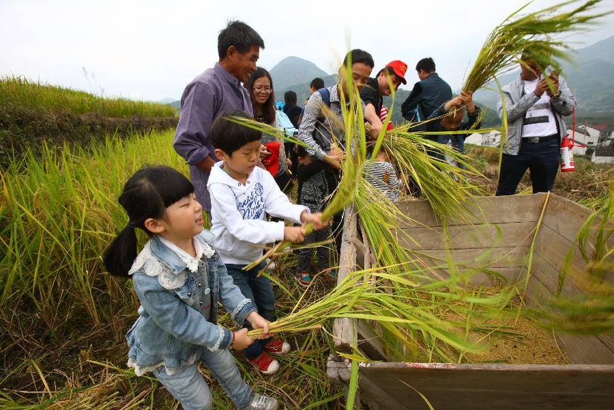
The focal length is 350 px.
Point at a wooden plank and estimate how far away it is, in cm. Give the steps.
Pixel: (479, 211)
Edges: (400, 222), (543, 203)
Size in the image = sqrt((543 - 400)^2 + (222 - 203)^2) = 144 px
Physical size: about 89.1 cm
Distance from the camera = focal length * physical size / size in the image = 350 * 89.1 / 144 = 216.6 cm
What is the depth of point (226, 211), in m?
1.533
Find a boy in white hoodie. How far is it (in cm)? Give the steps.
Pixel: (250, 221)
Edges: (233, 111), (272, 373)
Size in the image = sqrt((272 - 233)^2 + (373 - 111)^2) = 265 px
Physical size: about 123.5 cm
Distance from the camera = focal length * physical size / size in the image = 350 * 123.5 / 265 = 163.1 cm
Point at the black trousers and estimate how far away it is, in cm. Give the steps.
Pixel: (535, 164)
Edges: (496, 187), (559, 150)
Size in the image = sqrt((559 - 496)^2 + (187 - 150)^2) = 73 px
Physical size: about 54.4 cm
Distance from the camera = focal length * physical size / size in the image = 350 * 54.4 / 73 = 260.8 cm
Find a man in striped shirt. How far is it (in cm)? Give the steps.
Pixel: (332, 124)
Edges: (338, 252), (350, 51)
Size in the image = sqrt((350 - 338)^2 + (252 - 51)^2) = 201 px
Physical size: about 130.2 cm
Distance from the camera = focal length * physical size / size in the image = 350 * 130.2 / 201 = 226.7 cm
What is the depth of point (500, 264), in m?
2.184
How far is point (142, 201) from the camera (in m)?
1.223
